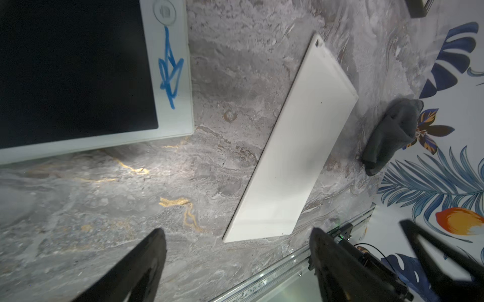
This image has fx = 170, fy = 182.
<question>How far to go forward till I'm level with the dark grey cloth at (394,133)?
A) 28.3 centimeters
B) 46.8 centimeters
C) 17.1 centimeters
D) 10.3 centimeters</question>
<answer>A) 28.3 centimeters</answer>
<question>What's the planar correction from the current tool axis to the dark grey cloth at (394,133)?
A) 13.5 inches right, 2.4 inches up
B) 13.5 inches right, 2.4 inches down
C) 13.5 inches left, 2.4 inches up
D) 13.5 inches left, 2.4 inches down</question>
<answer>B) 13.5 inches right, 2.4 inches down</answer>
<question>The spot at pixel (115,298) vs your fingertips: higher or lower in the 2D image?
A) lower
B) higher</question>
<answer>A) lower</answer>
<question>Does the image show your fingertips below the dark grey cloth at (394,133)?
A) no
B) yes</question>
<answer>B) yes</answer>
